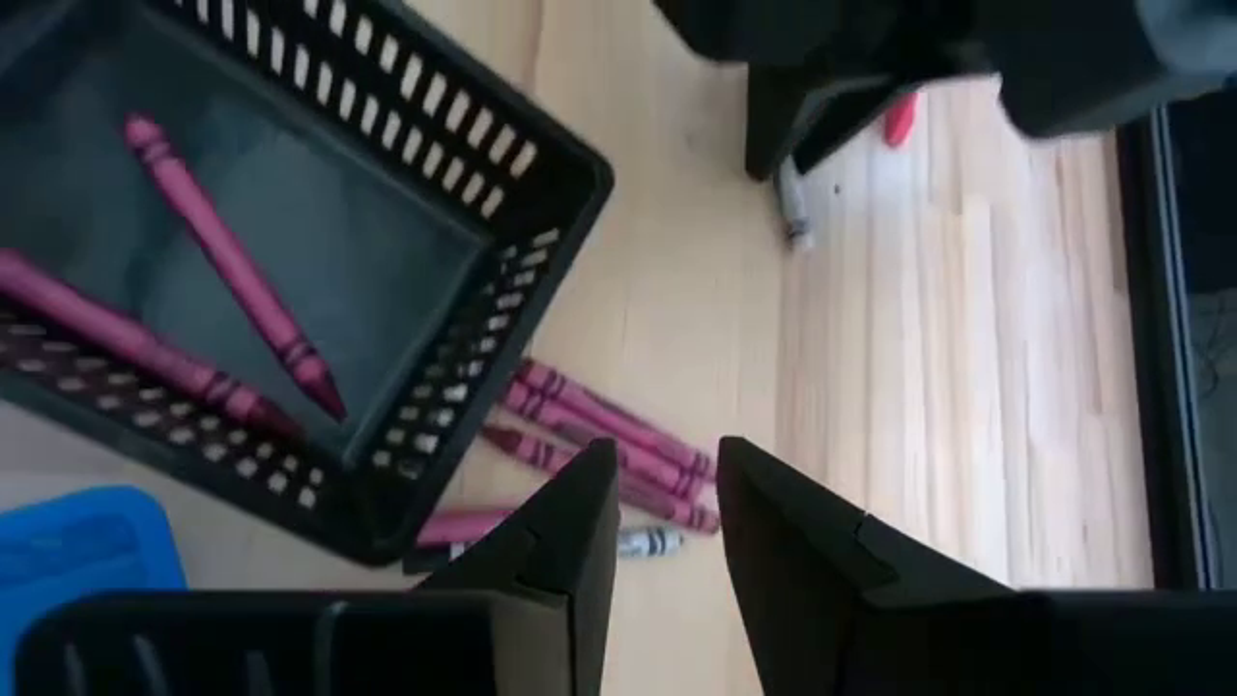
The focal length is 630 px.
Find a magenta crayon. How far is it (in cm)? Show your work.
Location: (186, 196)
Endpoints: (130, 117), (342, 419)
Size in pixels = √((342 - 130)² + (419 - 117)²) = 369 px
True size ≈ 9.6 cm
Distance = focal length · true size / size in pixels = 630 · 9.6 / 369 = 16.4 cm
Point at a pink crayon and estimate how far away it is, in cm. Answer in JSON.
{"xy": [551, 383], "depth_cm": 20.0}
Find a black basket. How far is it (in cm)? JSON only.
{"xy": [345, 70], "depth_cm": 16.5}
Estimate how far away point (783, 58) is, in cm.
15.8
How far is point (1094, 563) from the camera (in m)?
0.331
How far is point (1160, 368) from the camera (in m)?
0.366
